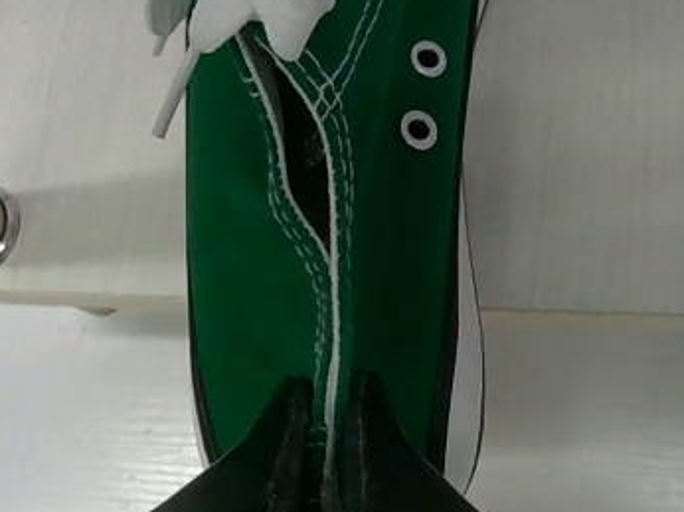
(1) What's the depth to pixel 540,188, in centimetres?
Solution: 19.4 cm.
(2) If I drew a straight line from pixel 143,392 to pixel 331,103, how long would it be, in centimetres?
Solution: 16.9 cm.
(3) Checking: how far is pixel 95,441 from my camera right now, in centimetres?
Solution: 28.9 cm.
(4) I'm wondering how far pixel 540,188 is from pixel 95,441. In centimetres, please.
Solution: 19.1 cm.
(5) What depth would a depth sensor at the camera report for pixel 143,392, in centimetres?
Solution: 29.0 cm.
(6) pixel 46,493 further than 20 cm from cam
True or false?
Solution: True.
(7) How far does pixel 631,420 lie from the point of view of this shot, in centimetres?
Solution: 23.1 cm.
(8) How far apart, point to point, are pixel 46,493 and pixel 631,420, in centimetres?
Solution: 21.0 cm.
